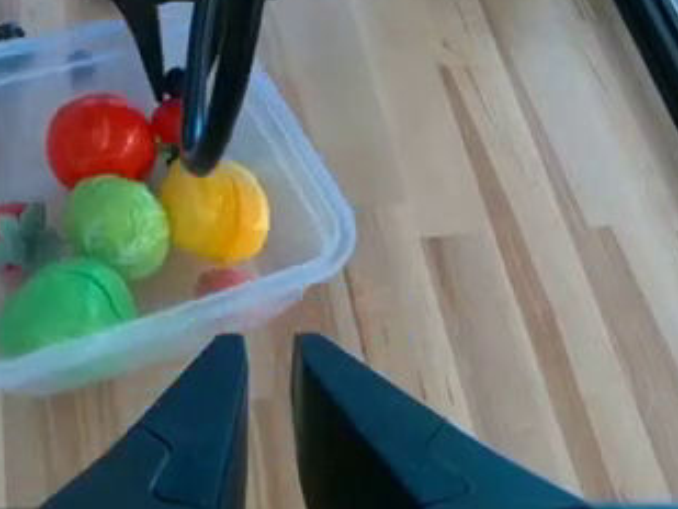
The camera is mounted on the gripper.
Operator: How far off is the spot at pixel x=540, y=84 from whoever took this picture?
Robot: It's about 49.8 centimeters away.
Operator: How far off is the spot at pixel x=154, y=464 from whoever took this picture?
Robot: It's about 6.4 centimeters away.
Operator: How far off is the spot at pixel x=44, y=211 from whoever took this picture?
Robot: It's about 35.9 centimeters away.
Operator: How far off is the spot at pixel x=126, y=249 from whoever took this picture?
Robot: It's about 32.2 centimeters away.
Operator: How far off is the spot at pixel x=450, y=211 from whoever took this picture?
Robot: It's about 43.6 centimeters away.
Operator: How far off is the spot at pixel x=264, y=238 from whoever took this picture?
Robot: It's about 35.6 centimeters away.
